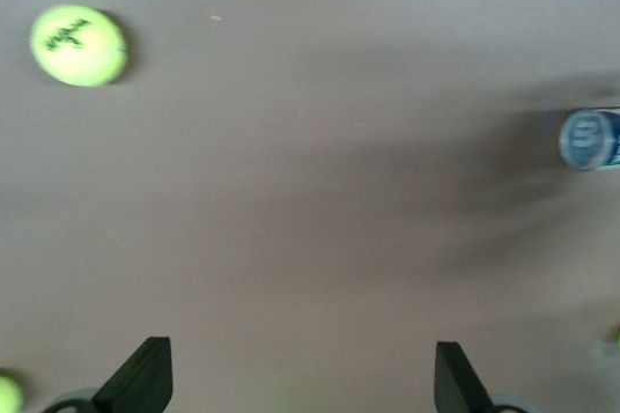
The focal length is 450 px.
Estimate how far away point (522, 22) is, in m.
0.512
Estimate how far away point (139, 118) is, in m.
0.461
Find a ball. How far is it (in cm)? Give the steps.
Position in the image: (78, 44)
Edge pixels: (78, 6), (78, 85)
Span in the image = 85 - 6 = 79 px
True span: about 6.5 cm
Distance from the camera = focal length * true span / span in the image = 450 * 6.5 / 79 = 37.0 cm
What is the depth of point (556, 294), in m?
0.672
